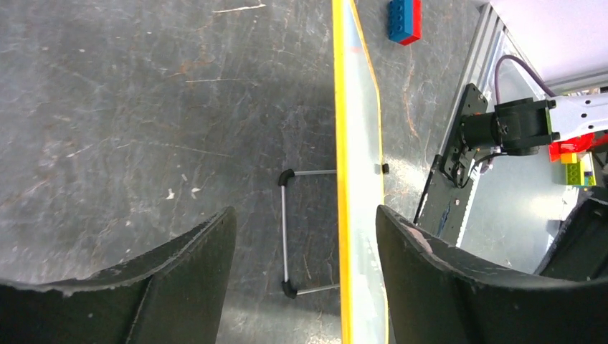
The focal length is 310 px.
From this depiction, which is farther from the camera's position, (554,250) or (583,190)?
(583,190)

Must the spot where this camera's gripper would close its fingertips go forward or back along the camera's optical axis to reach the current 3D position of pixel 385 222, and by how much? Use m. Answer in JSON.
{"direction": "back", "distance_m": 0.022}

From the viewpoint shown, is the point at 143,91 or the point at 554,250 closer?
the point at 554,250

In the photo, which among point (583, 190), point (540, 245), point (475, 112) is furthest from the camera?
point (583, 190)

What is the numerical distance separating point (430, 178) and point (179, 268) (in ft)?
1.70

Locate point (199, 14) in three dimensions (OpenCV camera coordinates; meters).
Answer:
(-0.121, -0.175, 0.341)

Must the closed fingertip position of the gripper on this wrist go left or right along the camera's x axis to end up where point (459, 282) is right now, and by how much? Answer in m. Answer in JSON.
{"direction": "right", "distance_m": 0.034}

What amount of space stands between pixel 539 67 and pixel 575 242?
2.497 feet

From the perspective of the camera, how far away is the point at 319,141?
418 millimetres

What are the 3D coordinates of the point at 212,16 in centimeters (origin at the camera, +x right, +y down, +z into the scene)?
(-10.9, -17.7, 34.8)

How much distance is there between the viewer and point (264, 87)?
1.240ft

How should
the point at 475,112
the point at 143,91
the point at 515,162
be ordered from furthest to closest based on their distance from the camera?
1. the point at 515,162
2. the point at 475,112
3. the point at 143,91

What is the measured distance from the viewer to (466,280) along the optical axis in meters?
0.07

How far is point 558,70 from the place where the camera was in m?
0.75

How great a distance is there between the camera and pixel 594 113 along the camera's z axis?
0.42 meters

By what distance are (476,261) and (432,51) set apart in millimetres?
559

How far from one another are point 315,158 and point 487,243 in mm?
440

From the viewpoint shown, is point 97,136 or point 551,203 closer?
point 97,136

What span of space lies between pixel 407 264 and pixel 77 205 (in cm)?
30.1

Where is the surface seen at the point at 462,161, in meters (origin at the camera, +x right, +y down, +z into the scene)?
(0.277, -0.021, 0.559)

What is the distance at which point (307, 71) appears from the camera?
1.353 feet

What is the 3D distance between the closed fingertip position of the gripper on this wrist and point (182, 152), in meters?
0.22

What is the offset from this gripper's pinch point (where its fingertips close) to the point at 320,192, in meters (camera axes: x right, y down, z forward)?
(0.017, 0.007, 0.266)

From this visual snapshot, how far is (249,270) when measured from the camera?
36.0 centimetres

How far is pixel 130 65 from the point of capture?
0.995 feet

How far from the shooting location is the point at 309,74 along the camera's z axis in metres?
0.41

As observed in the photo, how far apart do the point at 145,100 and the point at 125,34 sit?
0.07m
